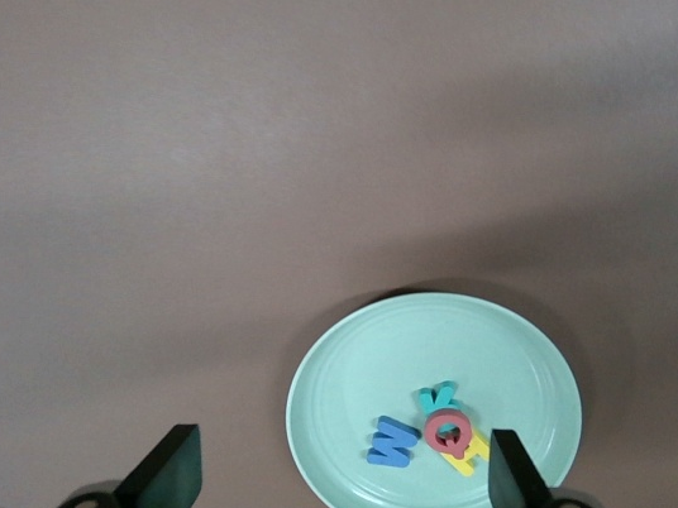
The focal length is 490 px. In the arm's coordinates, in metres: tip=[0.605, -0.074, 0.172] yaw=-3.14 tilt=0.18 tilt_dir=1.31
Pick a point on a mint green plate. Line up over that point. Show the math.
Mint green plate: pixel (400, 345)
Going straight down, the gripper lands at: (371, 304)
Offset right in the picture ~ 0.018 m
Offset up in the picture ~ -0.038 m
Picture right, in the arm's axes = (cos(yaw), sin(yaw)) = (cos(-3.14), sin(-3.14)) = (-1.000, -0.002)
Picture up, in the arm's axes = (-sin(yaw), cos(yaw)) = (0.002, -1.000)
Move = offset right * picture right + offset up * picture up = 0.018 * (-1.000, -0.002) + (-0.038) * (0.002, -1.000) = (-0.018, 0.038) m
Goal = tip + move = (0.605, -0.074) + (-0.018, 0.038) = (0.587, -0.036) m
Distance to move = sqrt((-0.018)**2 + 0.038**2) = 0.042 m
Lined up before the move (within 0.02 m)? 0.042 >= 0.02, so no
